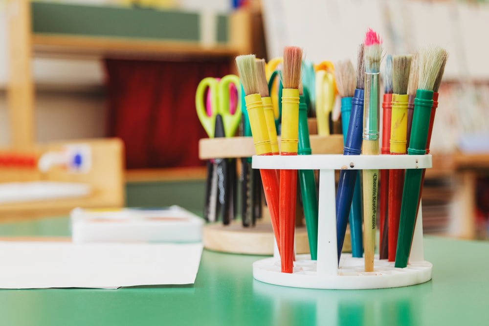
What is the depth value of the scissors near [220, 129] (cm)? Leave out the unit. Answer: 82.5
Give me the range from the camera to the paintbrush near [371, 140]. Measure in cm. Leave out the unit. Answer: 64.0
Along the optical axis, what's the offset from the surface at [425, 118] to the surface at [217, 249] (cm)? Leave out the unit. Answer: 16.1
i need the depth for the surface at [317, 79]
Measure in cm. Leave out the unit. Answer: 77.6
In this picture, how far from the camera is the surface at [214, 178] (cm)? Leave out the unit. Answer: 84.1
